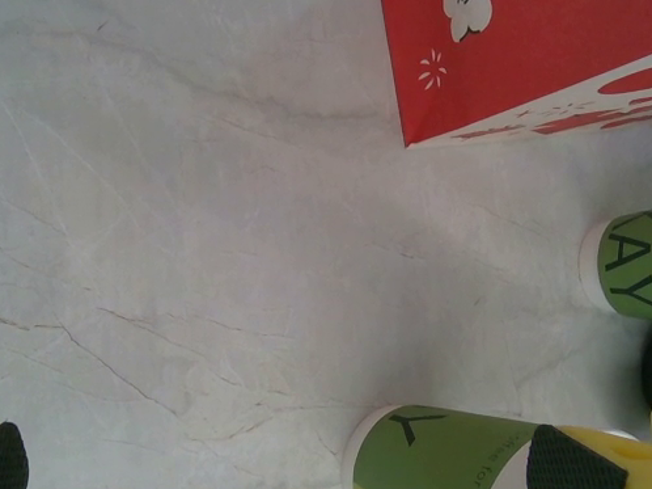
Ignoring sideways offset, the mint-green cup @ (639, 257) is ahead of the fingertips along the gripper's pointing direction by 200mm.
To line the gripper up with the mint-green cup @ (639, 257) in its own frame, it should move 214mm to the right and 58mm down.
